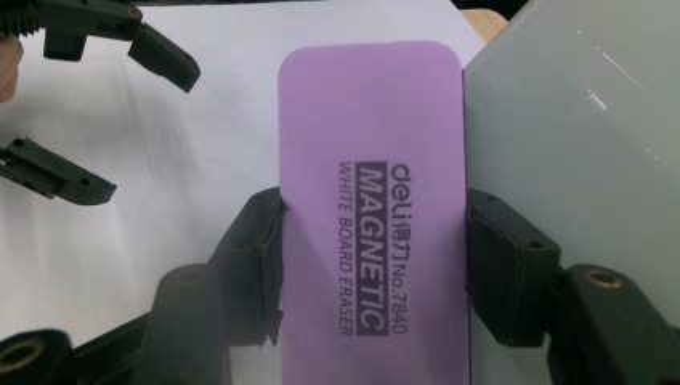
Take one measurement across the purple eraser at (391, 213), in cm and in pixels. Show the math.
Real size ≈ 4.3 cm
Edges: (285, 215), (463, 212)
Apparent size = √((463 − 285)² + (215 − 212)²) = 178 px
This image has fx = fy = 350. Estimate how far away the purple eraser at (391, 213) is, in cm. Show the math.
Distance from the camera = focal length × real size / apparent size = 350 × 4.3 / 178 = 8.5 cm
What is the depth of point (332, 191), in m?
0.09
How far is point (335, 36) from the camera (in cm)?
35.9
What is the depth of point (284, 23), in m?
0.35
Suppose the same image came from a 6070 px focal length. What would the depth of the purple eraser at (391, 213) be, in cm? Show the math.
Distance from the camera = focal length × real size / apparent size = 6070 × 4.3 / 178 = 146.6 cm
